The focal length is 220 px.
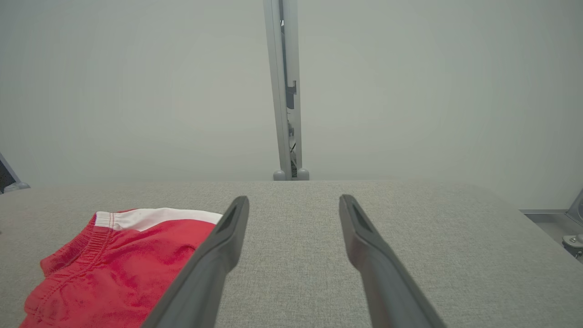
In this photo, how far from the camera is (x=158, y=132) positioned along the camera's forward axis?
68.1cm

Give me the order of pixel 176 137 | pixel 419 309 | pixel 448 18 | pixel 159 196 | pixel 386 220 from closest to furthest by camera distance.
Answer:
1. pixel 419 309
2. pixel 386 220
3. pixel 159 196
4. pixel 448 18
5. pixel 176 137

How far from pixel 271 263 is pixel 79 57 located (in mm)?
768

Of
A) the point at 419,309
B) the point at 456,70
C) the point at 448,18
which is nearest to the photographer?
the point at 419,309

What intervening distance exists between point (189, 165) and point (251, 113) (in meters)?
0.276

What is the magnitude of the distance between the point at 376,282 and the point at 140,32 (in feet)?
2.452

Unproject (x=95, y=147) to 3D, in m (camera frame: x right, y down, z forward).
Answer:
(-0.635, -0.116, 0.711)

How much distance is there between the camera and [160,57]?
1.882 ft

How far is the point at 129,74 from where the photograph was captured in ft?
1.960

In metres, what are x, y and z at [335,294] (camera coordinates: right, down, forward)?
(0.042, 0.107, 0.213)

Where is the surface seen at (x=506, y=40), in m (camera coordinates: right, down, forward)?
(0.509, -0.337, 0.501)

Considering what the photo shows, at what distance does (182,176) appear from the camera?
750mm

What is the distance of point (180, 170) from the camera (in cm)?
74.6

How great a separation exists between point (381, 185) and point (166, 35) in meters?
0.619

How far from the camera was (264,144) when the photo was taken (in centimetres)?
68.7

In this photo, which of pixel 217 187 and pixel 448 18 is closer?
pixel 217 187

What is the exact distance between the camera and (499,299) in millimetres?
202

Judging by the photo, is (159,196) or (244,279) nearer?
(244,279)

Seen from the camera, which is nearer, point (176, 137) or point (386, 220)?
point (386, 220)

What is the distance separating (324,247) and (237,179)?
539 millimetres

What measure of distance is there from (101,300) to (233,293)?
106mm

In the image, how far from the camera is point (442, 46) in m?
0.523

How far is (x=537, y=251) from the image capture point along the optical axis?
0.252 metres
